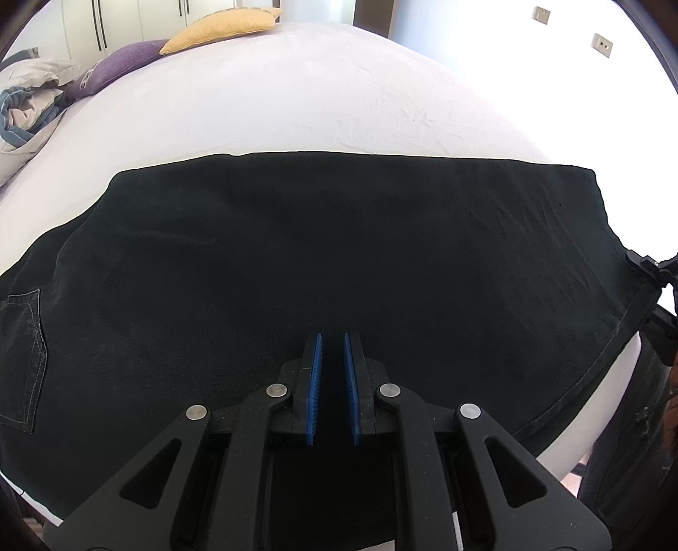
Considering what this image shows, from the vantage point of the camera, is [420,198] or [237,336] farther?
[420,198]

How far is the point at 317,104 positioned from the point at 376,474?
0.323 m

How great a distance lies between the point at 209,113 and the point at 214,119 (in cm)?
2.4

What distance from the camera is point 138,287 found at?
0.127 meters

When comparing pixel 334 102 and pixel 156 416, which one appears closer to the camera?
pixel 156 416

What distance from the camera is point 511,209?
17.6cm

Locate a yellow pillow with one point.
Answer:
(220, 26)

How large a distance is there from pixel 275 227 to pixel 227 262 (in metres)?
0.034

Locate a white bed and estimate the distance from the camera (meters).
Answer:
[296,93], 0.267 meters

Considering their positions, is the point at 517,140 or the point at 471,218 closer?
the point at 471,218

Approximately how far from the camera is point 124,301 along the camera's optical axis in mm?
122

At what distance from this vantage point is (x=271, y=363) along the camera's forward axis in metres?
0.118

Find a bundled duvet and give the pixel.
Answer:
(26, 106)

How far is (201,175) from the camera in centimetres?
16.2

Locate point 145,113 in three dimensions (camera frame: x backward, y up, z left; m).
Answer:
(-0.267, 0.250, 0.290)

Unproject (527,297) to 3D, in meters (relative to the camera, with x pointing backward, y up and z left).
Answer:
(-0.145, -0.013, -0.128)

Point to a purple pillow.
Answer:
(115, 68)

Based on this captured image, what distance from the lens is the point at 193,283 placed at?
131 mm

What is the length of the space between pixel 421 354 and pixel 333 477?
0.074 meters

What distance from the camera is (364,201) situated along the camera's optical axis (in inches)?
6.31

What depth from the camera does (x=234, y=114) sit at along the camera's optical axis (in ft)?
0.779
